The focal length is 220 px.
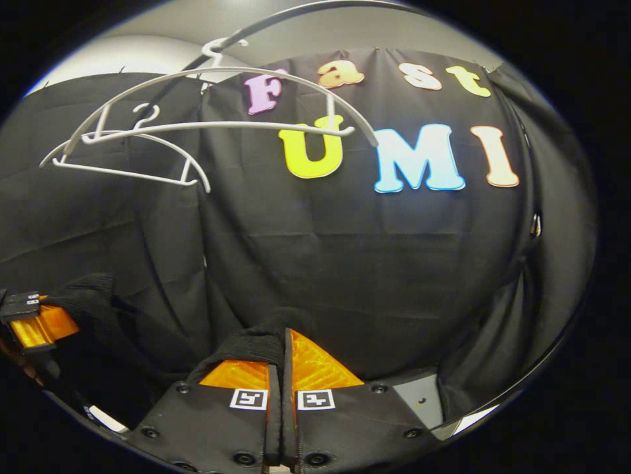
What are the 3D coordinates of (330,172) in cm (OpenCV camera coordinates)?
(6.8, -28.8, 80.4)

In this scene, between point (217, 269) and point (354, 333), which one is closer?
point (354, 333)

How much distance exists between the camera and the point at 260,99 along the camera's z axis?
0.873 m

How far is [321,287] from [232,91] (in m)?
1.310

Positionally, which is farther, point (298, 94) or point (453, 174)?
point (298, 94)

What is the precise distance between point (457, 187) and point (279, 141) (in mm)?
780

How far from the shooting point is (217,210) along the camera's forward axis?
955mm

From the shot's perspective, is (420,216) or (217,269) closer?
(420,216)

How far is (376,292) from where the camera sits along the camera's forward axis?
0.761m

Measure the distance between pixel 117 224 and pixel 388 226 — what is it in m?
1.047

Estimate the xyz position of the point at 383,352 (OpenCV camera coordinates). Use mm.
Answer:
(328, 574, 780)

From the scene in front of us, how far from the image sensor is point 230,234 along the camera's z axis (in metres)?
0.943

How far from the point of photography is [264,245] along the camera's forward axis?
0.885 metres

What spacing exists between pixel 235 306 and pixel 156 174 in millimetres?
860

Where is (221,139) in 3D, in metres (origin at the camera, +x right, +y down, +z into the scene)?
(-0.479, -0.605, 0.936)

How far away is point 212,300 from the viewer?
3.096ft

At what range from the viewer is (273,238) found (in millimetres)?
872

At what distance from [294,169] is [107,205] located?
805 mm

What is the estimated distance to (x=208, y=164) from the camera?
3.144 feet

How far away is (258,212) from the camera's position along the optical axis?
35.10 inches

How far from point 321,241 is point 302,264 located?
0.136 metres
